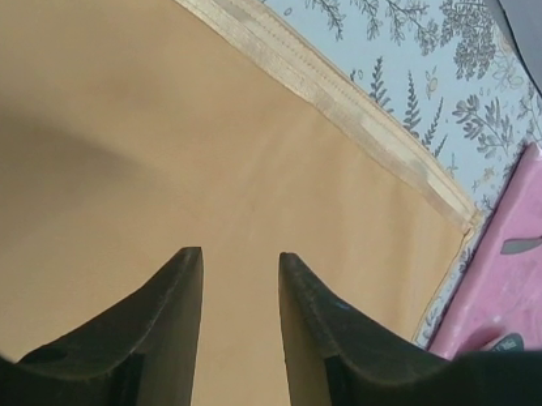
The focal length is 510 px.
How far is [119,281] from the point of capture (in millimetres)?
188

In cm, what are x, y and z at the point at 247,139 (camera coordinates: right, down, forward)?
(-1.0, -2.6, 20.7)

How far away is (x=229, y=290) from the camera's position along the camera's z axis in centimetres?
23.2

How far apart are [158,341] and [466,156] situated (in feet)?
1.027

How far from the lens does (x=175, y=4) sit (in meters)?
0.164

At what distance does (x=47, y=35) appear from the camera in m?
0.140

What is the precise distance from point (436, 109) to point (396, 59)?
0.190 feet

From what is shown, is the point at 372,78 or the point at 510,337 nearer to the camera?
the point at 372,78

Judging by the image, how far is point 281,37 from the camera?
20.0cm

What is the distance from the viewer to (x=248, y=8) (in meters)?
0.184

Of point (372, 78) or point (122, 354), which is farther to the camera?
point (372, 78)

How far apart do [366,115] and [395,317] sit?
6.71 inches

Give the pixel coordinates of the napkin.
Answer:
(97,142)

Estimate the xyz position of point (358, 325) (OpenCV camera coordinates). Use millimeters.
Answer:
(15, 21, 91)

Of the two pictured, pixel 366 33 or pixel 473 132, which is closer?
pixel 366 33

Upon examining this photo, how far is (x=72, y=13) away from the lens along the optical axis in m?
0.143

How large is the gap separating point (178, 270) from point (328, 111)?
13.7cm

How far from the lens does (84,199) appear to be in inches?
6.54
